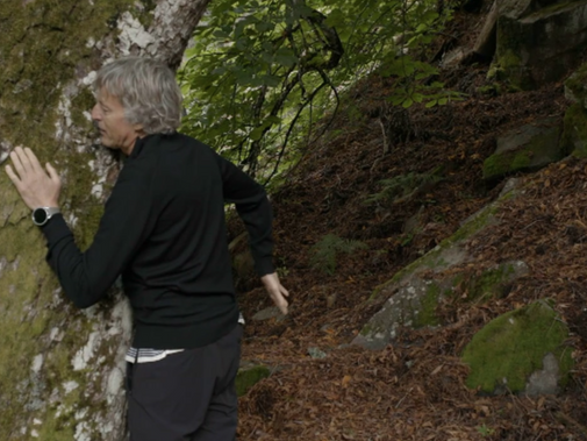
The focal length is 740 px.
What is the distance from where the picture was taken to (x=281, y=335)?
20.7 feet

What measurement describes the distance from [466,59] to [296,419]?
6557mm

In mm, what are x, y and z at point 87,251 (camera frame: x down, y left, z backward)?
(107, 695, -2508)

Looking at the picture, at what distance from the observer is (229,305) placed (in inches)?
111

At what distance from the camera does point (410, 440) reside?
417 centimetres

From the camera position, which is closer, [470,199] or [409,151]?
[470,199]

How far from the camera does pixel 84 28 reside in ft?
8.89

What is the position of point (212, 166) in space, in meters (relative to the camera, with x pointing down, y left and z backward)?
(-0.20, 0.30, -2.75)

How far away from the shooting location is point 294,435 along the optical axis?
4394mm

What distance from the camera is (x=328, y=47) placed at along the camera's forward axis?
688cm

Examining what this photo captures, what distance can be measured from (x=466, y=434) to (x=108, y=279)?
242 cm

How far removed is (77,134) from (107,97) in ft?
0.65

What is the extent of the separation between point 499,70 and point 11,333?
7.44 metres

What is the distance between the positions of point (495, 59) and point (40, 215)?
7.48 m

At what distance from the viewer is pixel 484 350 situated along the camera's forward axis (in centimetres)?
456

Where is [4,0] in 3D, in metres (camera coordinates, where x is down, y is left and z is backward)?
(-0.77, 1.01, -2.61)

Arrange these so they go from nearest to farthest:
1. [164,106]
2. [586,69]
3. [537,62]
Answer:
[164,106]
[586,69]
[537,62]

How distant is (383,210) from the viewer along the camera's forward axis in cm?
791

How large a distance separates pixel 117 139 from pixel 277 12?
3.22 metres

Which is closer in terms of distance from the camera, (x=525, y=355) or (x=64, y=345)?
(x=64, y=345)

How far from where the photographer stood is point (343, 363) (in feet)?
17.1

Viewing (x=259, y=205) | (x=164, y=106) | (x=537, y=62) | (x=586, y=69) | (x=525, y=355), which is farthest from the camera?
(x=537, y=62)

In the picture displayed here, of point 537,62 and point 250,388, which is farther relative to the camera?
point 537,62
